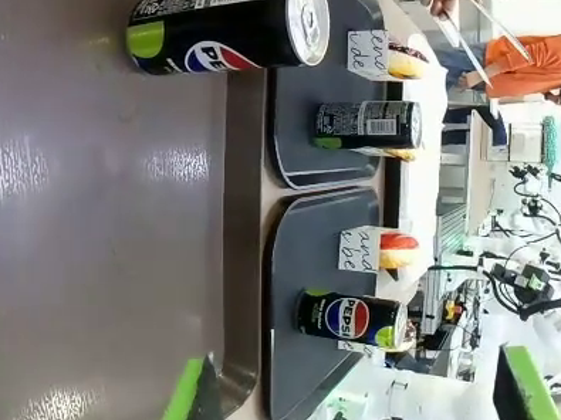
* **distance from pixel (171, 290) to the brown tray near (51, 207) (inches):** 5
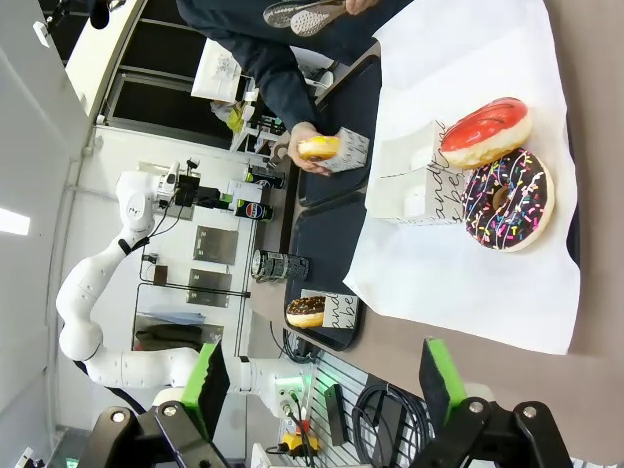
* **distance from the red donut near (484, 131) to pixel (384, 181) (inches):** 7
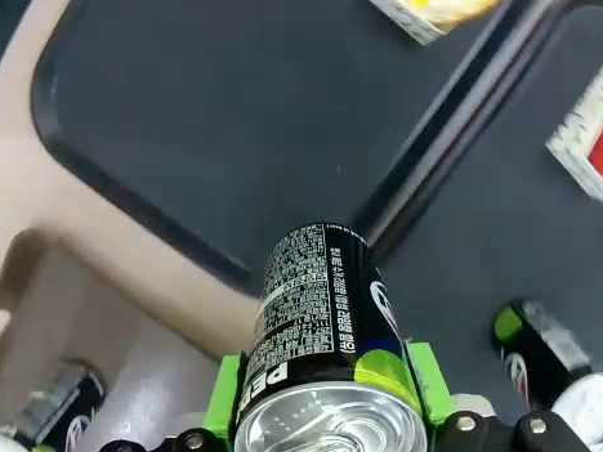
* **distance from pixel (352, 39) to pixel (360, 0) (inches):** 1
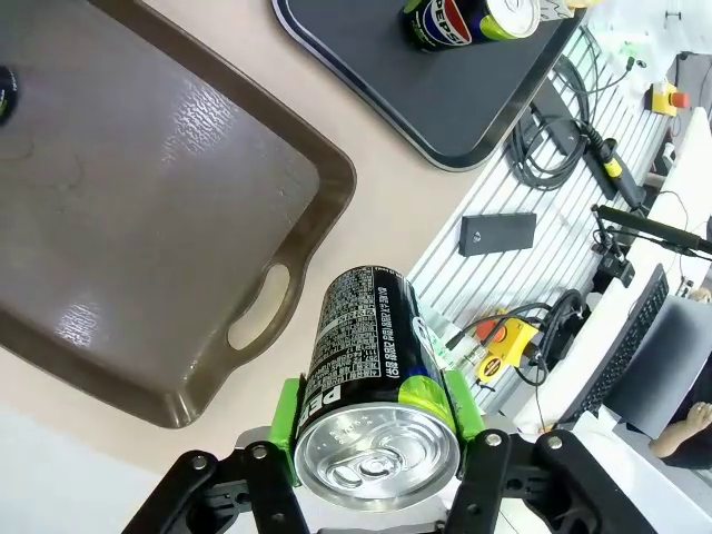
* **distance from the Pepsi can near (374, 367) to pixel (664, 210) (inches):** 40
